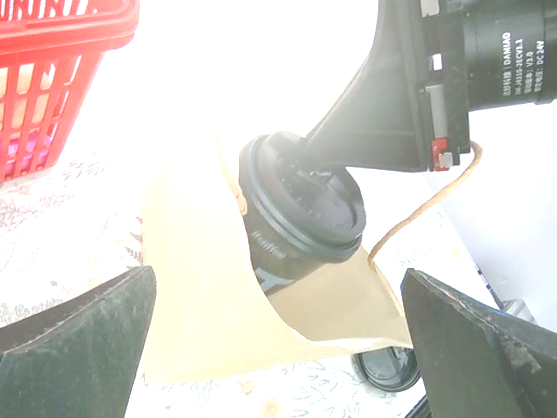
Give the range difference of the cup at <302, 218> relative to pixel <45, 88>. -7.5 cm
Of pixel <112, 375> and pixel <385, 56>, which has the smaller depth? pixel <112, 375>
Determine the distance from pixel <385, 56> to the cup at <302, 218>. 9.1 cm
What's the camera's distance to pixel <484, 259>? 75.4 cm
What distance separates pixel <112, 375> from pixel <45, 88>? 26.0 cm
